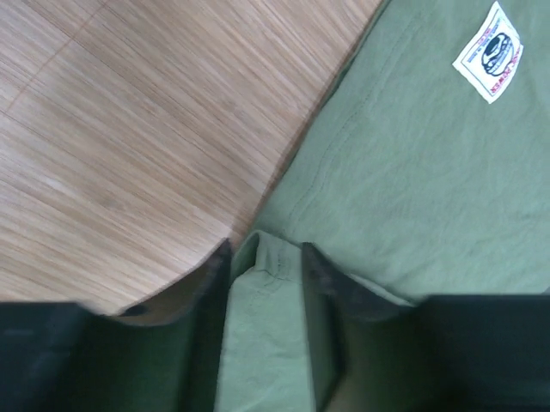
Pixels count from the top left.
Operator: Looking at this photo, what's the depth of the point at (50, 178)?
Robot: 140 mm
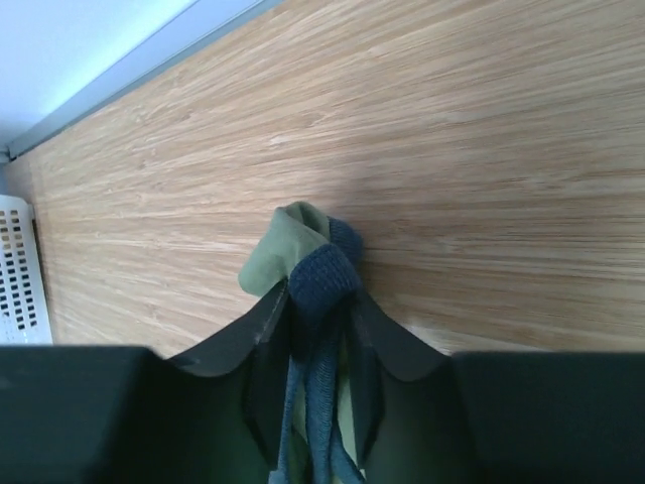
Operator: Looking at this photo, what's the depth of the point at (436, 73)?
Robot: 125 mm
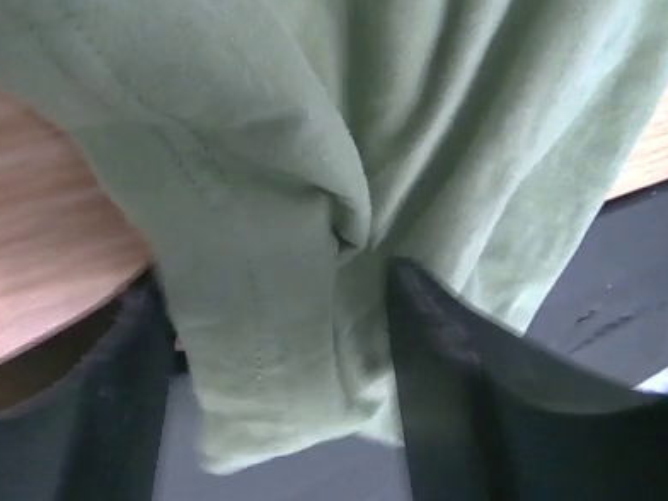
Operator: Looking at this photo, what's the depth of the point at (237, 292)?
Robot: 142 mm
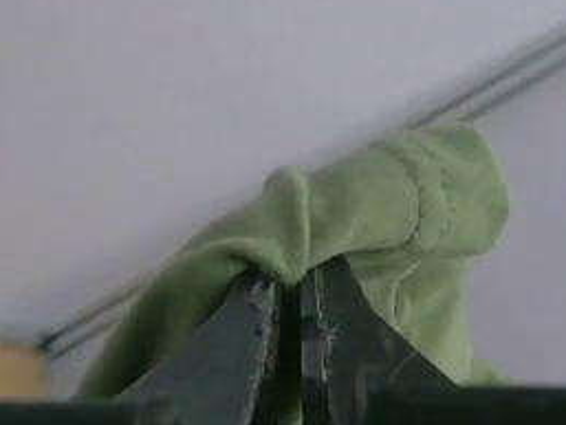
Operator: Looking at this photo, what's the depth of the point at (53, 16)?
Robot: 597 mm
